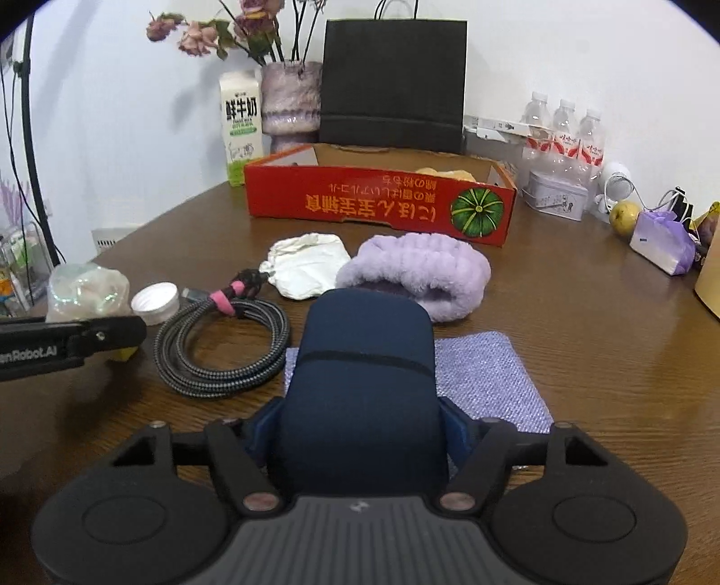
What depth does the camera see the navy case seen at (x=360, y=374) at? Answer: 118 mm
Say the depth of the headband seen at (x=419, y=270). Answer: 204 mm
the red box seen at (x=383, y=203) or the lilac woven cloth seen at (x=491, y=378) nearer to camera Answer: the lilac woven cloth
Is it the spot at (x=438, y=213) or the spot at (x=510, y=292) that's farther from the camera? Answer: the spot at (x=438, y=213)
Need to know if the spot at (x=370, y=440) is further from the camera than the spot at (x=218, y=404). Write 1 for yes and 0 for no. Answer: 0
